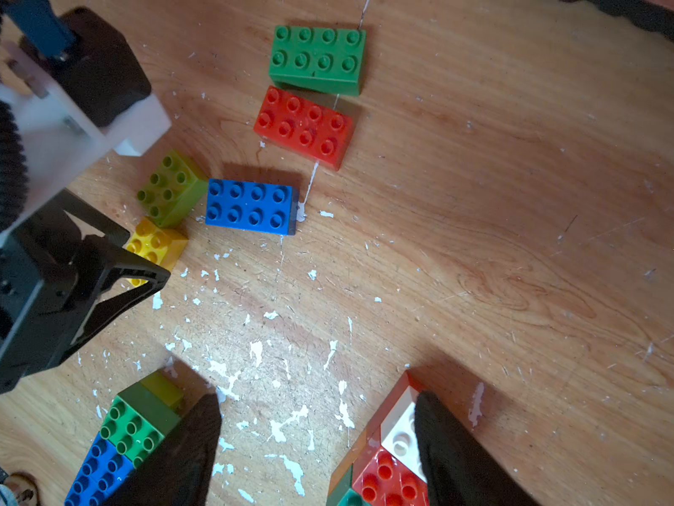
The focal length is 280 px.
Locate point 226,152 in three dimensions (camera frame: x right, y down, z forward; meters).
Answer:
(-0.090, -0.076, 0.224)

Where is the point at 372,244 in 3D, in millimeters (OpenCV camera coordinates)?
(25, -6, 209)

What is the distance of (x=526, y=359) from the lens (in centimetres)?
19.6

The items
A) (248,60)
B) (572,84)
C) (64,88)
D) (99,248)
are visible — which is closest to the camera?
(64,88)

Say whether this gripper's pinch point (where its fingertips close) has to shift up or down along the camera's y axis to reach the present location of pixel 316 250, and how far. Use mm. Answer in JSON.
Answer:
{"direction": "up", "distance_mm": 51}

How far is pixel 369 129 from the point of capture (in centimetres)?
20.6

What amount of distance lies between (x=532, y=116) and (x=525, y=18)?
0.06 metres

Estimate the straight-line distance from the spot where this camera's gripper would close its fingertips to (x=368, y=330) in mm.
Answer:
118

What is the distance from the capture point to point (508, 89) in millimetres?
192

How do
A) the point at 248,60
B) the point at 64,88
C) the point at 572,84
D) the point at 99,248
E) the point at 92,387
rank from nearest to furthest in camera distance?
the point at 64,88 < the point at 99,248 < the point at 572,84 < the point at 248,60 < the point at 92,387

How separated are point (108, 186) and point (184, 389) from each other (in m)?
0.18

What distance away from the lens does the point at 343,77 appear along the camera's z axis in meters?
0.19

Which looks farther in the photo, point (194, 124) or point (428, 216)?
point (194, 124)

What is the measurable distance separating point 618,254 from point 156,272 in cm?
29.7

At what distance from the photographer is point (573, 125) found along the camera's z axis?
0.616 ft

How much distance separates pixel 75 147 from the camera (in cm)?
12.0

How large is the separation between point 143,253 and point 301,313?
5.08 inches

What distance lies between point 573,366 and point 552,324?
2.7cm

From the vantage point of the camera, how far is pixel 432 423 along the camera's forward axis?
0.09 m

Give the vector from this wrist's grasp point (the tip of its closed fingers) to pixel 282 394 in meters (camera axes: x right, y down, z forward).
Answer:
(-0.038, 0.054, 0.126)

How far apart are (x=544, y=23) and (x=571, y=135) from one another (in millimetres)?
69

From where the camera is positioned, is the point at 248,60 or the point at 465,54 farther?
the point at 248,60

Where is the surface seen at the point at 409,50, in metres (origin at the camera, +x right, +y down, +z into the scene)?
(0.050, -0.132, 0.201)

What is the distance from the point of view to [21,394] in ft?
0.86

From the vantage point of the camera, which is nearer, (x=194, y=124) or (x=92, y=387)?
(x=194, y=124)

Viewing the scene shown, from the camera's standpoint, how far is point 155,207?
0.21m

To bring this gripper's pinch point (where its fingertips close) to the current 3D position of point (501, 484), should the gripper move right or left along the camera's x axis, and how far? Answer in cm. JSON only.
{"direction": "right", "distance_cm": 4.1}
